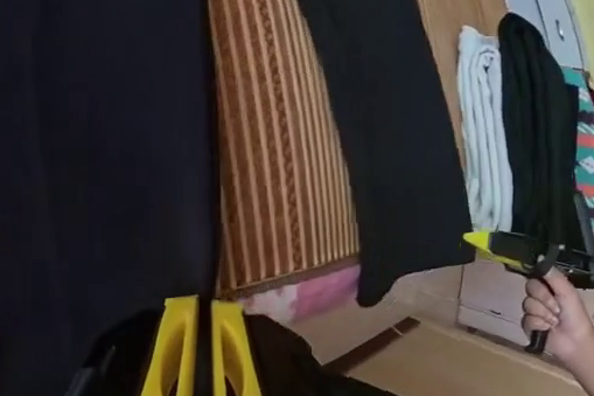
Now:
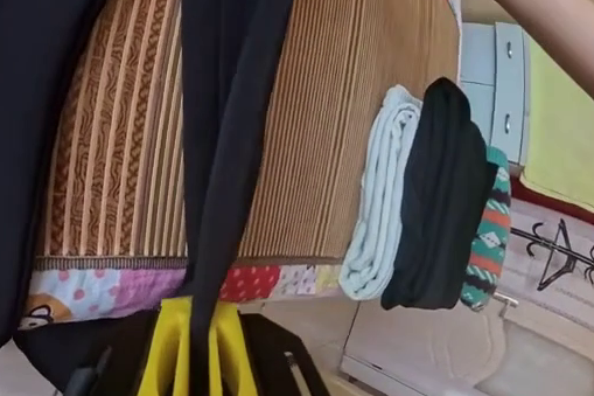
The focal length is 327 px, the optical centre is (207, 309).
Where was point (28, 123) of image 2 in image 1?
[198, 163]
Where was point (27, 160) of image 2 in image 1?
[206, 201]
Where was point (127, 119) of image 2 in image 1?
[277, 136]
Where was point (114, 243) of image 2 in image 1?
[291, 259]
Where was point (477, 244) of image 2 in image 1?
[580, 172]
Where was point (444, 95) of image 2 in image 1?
[516, 31]
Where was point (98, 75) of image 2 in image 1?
[239, 98]
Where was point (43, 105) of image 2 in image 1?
[206, 142]
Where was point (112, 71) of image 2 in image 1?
[250, 91]
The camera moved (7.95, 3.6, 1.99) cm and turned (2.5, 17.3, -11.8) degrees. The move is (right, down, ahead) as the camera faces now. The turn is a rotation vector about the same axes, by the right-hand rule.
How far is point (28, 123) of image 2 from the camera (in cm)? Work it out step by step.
In image 1: (198, 163)
Lens distortion: too large to triangulate
Depth ≈ 19.7 cm
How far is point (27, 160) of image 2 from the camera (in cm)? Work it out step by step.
In image 1: (206, 201)
Lens distortion: too large to triangulate
Depth ≈ 20.9 cm
